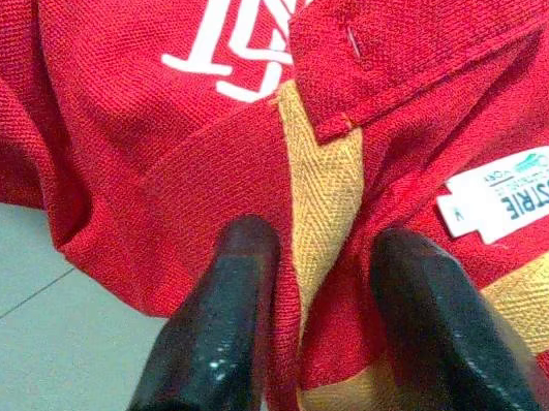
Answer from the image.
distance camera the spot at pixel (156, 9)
Around 0.122 m
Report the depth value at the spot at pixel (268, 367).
Around 0.088 m
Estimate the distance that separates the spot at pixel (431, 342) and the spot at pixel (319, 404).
Around 0.047 m
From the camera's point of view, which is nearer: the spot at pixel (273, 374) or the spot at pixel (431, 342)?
The spot at pixel (431, 342)
